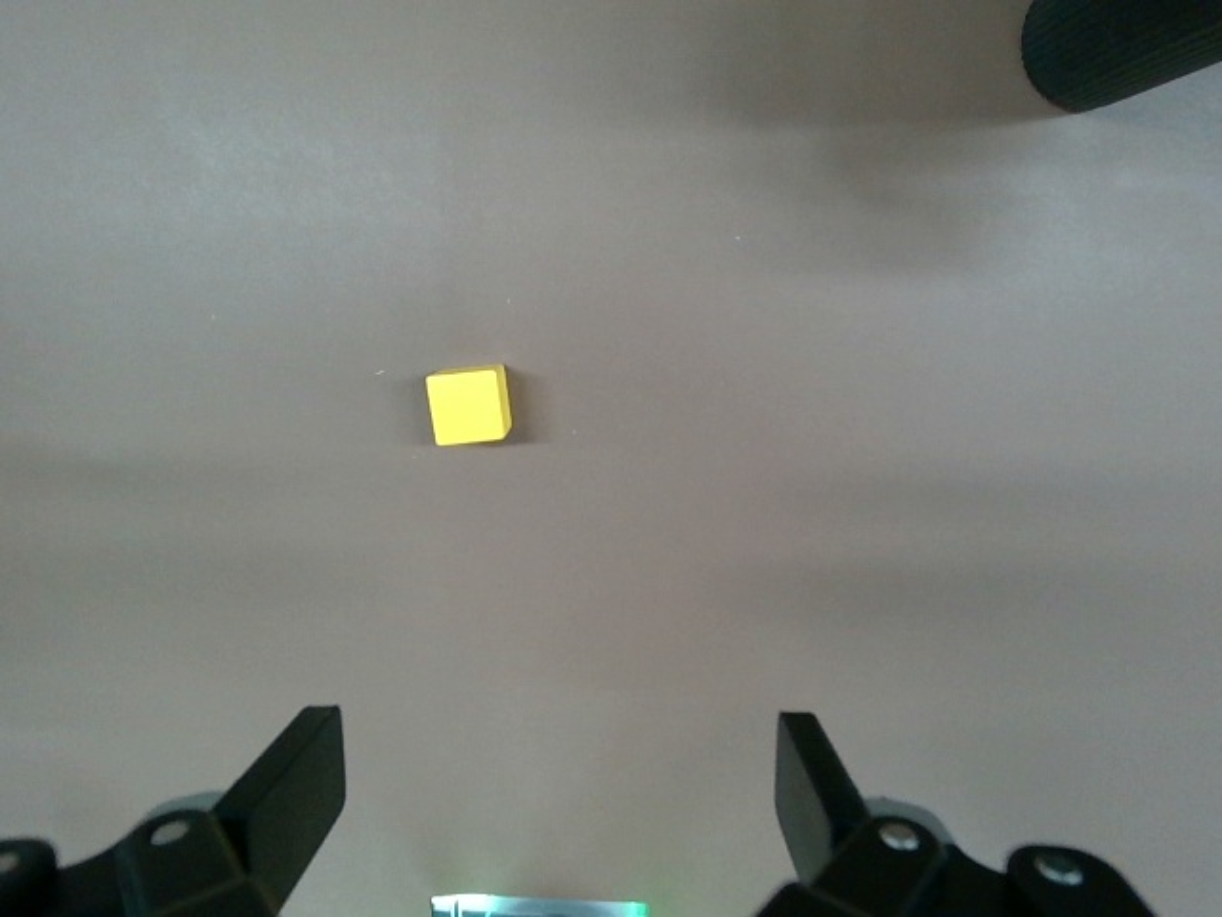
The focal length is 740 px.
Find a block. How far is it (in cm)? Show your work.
Pixel: (468, 400)
Endpoints: (430, 409), (508, 402)
Size in pixels = √((508 − 430)² + (409 − 402)²) = 78 px
Actual size ≈ 5.4 cm
Depth = focal length × actual size ÷ size in pixels = 740 × 5.4 ÷ 78 = 51.2 cm
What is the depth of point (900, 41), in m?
0.500
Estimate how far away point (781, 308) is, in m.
0.542
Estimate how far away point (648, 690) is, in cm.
61.3
